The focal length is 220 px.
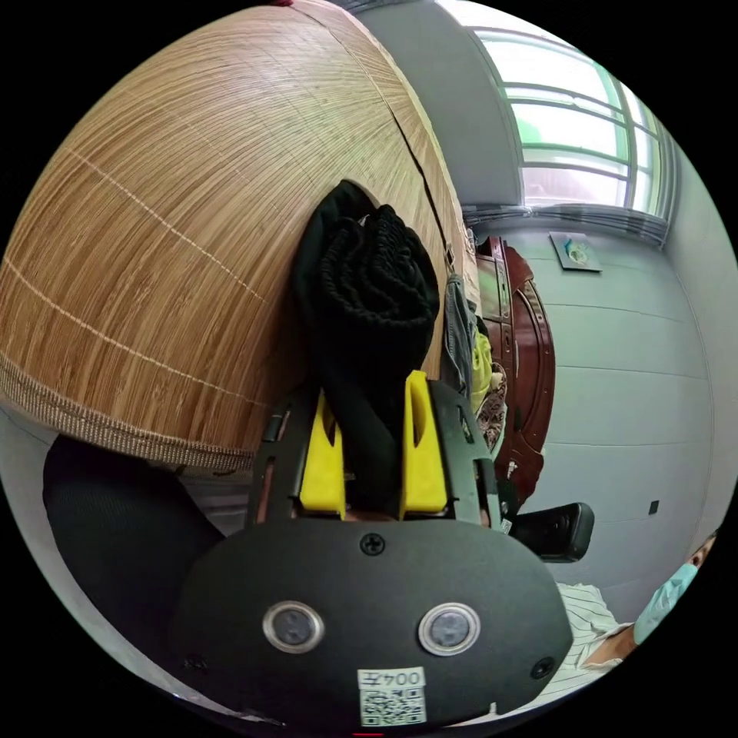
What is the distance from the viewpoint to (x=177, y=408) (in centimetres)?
10.7

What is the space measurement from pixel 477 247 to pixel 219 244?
2747 mm

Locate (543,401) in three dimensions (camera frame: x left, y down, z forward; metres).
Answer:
(-1.448, 0.214, 1.464)

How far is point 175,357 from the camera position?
0.105m

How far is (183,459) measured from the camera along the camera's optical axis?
0.108 meters

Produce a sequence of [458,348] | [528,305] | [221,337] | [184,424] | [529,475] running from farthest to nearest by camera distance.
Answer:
1. [528,305]
2. [529,475]
3. [458,348]
4. [221,337]
5. [184,424]

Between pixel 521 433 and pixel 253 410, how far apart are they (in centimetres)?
189.5

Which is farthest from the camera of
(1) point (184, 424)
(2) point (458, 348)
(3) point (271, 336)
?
(2) point (458, 348)

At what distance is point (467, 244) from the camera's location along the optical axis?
1.656m

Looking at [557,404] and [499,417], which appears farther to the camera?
[557,404]

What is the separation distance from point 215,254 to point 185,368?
3.33 inches

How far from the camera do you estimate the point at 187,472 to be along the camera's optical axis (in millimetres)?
137

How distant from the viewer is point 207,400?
128mm

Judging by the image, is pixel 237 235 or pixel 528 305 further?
pixel 528 305

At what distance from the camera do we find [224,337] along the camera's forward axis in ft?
0.451

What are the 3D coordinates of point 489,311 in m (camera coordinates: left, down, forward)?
(-1.060, -0.572, 1.720)

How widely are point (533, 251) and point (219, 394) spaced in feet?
10.182

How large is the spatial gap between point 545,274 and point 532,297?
0.452 meters

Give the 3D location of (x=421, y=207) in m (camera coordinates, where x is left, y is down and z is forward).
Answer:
(-0.165, -0.544, 0.565)

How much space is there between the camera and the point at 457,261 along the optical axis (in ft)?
3.817

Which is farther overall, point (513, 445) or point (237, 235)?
point (513, 445)

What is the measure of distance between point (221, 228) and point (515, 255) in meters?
2.804

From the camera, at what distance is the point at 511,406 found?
4.808ft
